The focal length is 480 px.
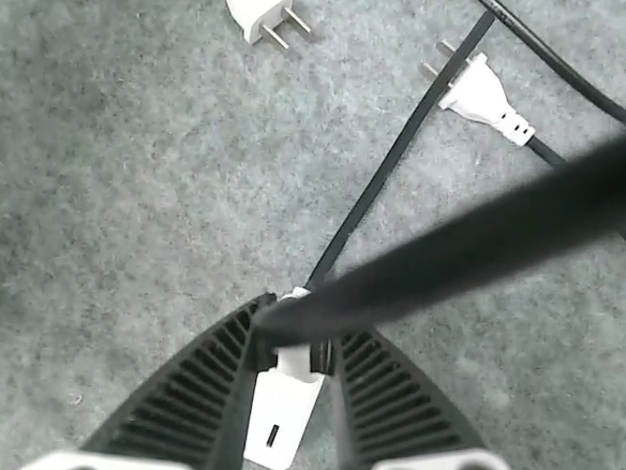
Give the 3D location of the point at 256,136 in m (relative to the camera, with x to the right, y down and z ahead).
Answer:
(-0.022, -0.039, 0.192)

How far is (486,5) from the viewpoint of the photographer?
0.210 metres

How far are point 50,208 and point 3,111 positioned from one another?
0.143 ft

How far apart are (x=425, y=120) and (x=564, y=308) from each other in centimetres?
9.2

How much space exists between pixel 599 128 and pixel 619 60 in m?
0.035

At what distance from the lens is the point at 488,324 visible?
0.182 meters

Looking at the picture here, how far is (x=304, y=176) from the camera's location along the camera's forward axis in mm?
190

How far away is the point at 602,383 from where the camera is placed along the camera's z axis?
180 mm

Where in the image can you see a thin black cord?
(382, 176)

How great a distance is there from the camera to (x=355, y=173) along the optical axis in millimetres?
191

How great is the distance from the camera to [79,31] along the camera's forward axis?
197 mm

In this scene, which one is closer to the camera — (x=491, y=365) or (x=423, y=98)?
(x=491, y=365)

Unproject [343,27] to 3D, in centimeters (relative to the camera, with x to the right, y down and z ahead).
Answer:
(1.3, -8.7, 20.4)

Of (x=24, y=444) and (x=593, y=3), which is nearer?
(x=24, y=444)

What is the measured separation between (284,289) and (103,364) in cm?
6.8

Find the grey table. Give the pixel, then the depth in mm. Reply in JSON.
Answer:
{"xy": [105, 191], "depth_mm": 184}

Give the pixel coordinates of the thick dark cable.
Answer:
(490, 247)

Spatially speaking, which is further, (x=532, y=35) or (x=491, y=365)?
(x=532, y=35)

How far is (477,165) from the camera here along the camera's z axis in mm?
194

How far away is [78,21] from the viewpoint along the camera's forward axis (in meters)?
0.198

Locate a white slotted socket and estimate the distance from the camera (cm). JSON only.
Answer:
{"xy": [277, 412], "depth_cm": 17.1}
